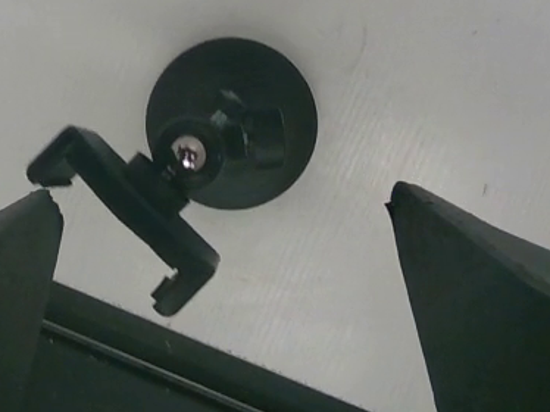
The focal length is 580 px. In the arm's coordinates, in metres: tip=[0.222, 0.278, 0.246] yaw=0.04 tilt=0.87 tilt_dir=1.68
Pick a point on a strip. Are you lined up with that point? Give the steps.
Strip: pixel (225, 399)
Going straight down, the gripper lands at: (242, 169)
Gap right in the image ≈ -0.022 m
Gap up in the image ≈ -0.172 m
Image right, in the arm's axes = (cos(yaw), sin(yaw)) = (cos(0.04), sin(0.04)) = (0.999, 0.040)
Image up, in the arm's axes = (-sin(yaw), cos(yaw)) = (-0.040, 0.999)
Move = gap right × image right + gap up × image up = -0.022 × (0.999, 0.040) + (-0.172) × (-0.040, 0.999) = (-0.015, -0.173) m
New position = tip + move = (0.222, 0.278) + (-0.015, -0.173) = (0.207, 0.105) m
Length of the move = √((-0.015)² + (-0.173)²) = 0.174 m
Lined up (within 0.02 m)? 0.174 ≥ 0.02, so no
